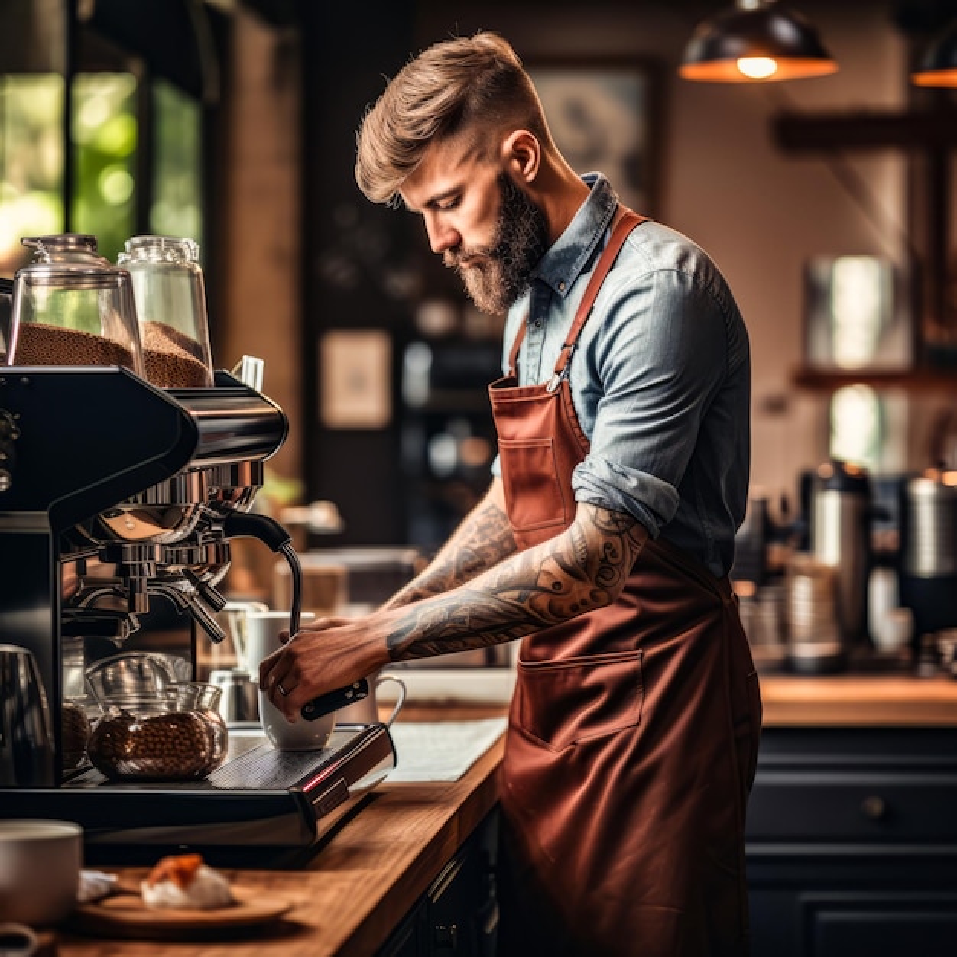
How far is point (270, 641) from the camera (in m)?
2.732
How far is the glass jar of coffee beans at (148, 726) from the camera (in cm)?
220.2
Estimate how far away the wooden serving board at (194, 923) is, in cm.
192.1
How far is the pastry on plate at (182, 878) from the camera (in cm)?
194.4
